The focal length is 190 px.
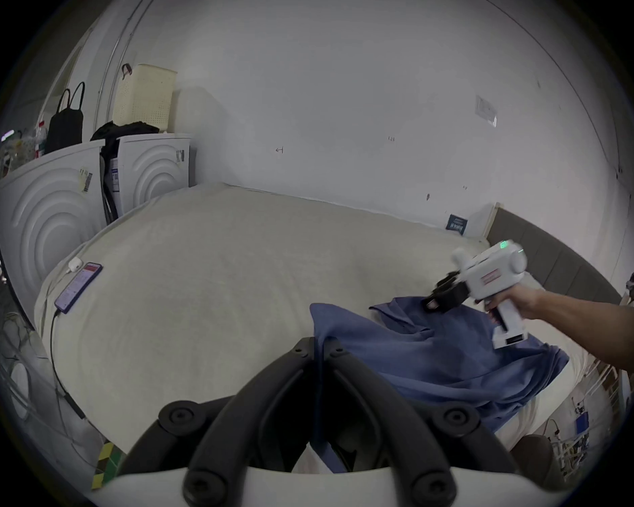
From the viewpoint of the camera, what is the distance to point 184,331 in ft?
0.748

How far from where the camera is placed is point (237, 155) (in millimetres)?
1081

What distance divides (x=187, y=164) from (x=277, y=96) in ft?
2.321

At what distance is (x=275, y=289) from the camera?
0.353 meters

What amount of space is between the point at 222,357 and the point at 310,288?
210 mm

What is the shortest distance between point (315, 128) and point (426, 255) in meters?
0.916

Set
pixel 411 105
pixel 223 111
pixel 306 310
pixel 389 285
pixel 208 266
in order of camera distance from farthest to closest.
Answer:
pixel 223 111 > pixel 411 105 > pixel 389 285 > pixel 208 266 > pixel 306 310

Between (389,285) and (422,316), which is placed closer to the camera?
(422,316)

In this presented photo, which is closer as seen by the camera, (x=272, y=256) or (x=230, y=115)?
(x=272, y=256)

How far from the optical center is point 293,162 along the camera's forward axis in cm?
108.3

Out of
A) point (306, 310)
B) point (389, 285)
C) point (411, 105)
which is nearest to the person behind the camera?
point (306, 310)

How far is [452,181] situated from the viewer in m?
1.019

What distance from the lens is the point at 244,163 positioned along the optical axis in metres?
1.102

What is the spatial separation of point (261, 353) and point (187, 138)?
131.3 centimetres

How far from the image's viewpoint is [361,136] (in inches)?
38.32

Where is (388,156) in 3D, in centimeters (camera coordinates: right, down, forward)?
(42.8, -58.6, 101.4)

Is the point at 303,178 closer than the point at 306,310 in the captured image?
No

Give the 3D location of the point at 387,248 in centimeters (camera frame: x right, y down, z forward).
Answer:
(23.5, -1.8, 61.1)

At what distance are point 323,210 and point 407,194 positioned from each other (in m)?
0.619

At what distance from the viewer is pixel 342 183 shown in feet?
3.660

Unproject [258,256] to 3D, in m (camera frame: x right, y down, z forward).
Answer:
(-0.138, 0.006, 0.435)

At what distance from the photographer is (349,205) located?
3.853 ft

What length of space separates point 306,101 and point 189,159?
89.4 cm
